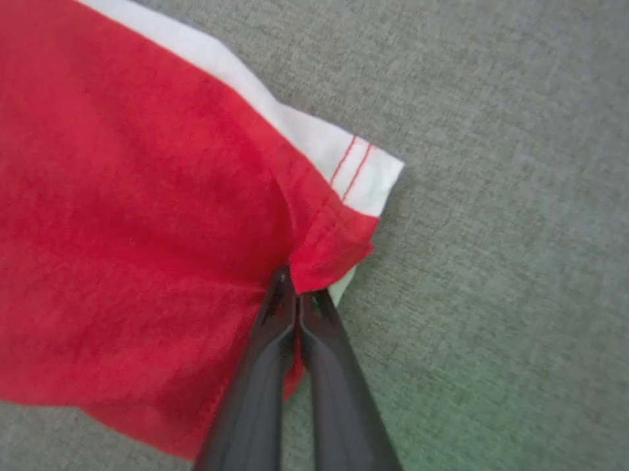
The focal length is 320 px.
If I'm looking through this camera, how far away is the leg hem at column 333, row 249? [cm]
9.0 centimeters

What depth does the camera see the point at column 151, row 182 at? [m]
0.096 meters

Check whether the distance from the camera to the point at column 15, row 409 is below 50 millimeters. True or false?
false

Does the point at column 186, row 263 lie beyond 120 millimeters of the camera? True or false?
false

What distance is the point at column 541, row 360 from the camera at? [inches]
3.6 inches

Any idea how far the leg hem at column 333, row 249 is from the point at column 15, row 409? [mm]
115 millimeters

